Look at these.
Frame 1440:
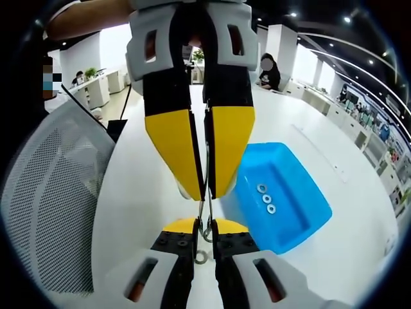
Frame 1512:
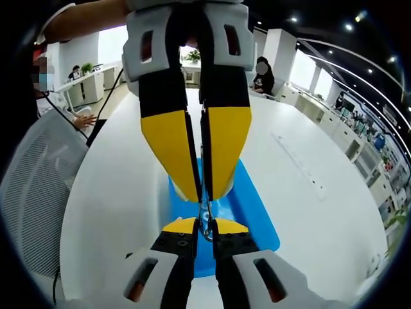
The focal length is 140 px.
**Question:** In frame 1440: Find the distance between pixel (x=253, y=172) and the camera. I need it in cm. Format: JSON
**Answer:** {"answer_cm": 23.9}

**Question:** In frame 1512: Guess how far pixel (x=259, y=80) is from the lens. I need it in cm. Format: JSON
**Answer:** {"answer_cm": 182.7}

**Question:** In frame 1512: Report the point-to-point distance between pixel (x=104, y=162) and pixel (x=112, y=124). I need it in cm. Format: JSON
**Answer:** {"answer_cm": 17.5}

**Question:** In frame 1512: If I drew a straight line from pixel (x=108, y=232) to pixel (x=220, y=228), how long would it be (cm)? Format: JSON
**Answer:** {"answer_cm": 18.2}

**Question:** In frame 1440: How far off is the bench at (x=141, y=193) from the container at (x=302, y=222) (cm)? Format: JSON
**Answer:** {"answer_cm": 26.5}

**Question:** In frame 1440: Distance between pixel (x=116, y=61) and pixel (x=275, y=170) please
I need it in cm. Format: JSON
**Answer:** {"answer_cm": 483.6}

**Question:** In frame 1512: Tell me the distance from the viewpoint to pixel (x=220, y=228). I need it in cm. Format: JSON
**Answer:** {"answer_cm": 8.5}

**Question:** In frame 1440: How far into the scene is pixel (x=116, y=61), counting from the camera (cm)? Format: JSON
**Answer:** {"answer_cm": 270.7}

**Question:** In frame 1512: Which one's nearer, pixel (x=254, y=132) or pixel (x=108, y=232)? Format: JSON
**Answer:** {"answer": "pixel (x=108, y=232)"}

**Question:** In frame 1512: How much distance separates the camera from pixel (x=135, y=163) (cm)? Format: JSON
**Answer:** {"answer_cm": 25.6}

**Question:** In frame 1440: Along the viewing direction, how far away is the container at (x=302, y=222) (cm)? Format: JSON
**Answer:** {"answer_cm": 16.3}

